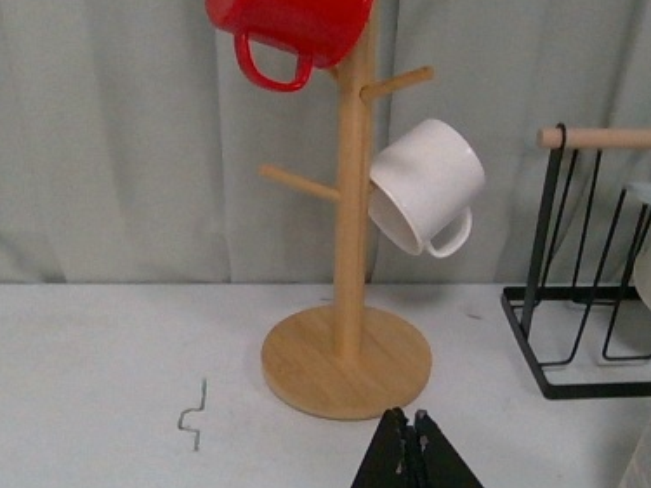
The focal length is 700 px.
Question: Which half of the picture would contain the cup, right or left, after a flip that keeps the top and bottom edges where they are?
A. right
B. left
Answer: B

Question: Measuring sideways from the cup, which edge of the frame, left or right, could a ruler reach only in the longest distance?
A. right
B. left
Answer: B

